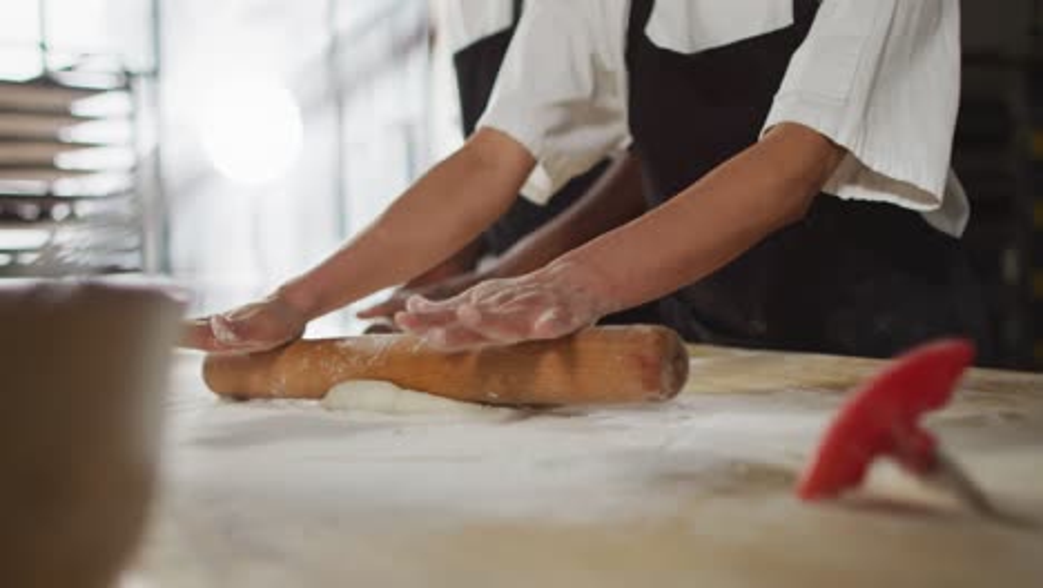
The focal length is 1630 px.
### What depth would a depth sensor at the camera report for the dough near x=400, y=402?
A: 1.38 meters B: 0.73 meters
A

